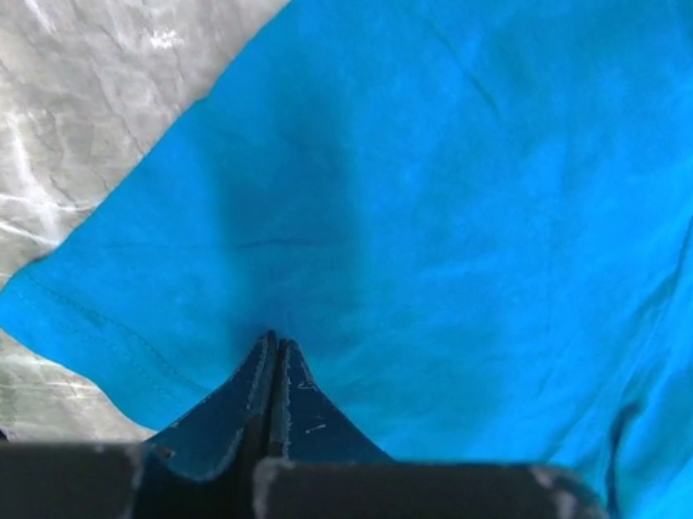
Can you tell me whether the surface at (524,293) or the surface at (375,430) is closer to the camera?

surface at (524,293)

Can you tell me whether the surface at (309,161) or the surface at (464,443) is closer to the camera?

surface at (309,161)

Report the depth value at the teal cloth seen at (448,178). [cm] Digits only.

13.1

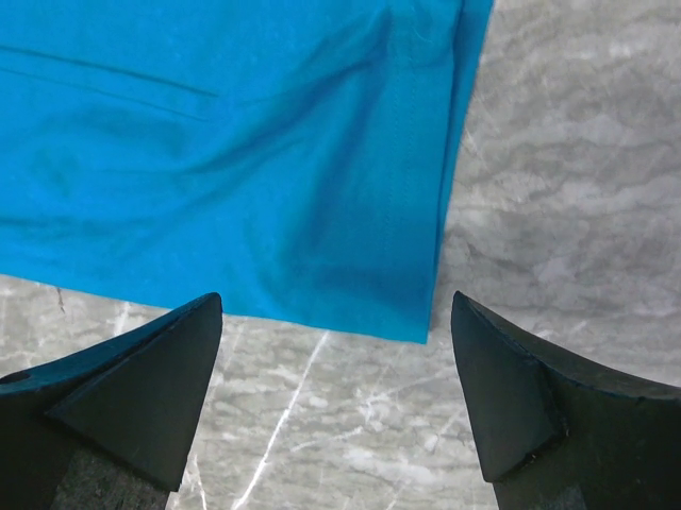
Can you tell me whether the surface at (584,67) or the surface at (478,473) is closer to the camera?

surface at (584,67)

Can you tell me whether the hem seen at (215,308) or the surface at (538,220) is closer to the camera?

hem seen at (215,308)

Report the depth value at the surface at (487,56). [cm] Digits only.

15.2

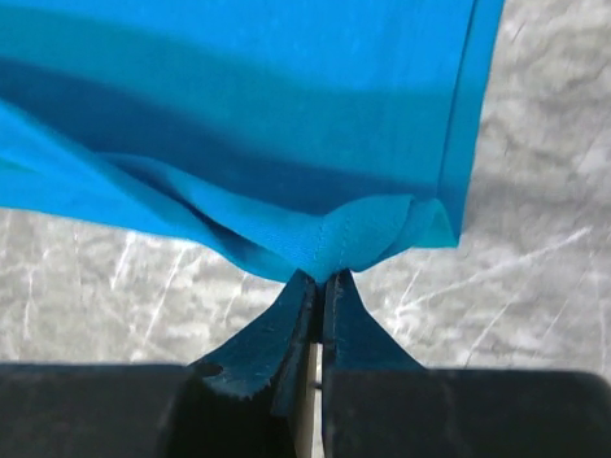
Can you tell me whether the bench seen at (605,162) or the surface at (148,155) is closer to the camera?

bench seen at (605,162)

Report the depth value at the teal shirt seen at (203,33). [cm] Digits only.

22.6

